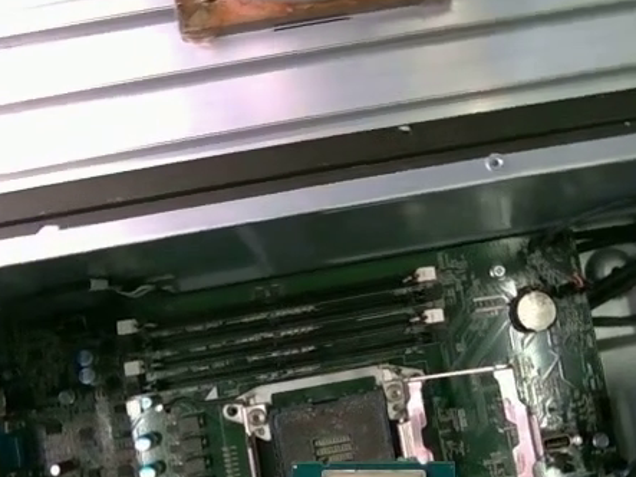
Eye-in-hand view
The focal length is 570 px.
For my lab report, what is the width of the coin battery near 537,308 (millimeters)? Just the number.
24
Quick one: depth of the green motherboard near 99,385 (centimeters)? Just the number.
28.8
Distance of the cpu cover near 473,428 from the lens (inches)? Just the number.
11.4
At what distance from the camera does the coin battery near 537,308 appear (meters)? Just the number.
0.289
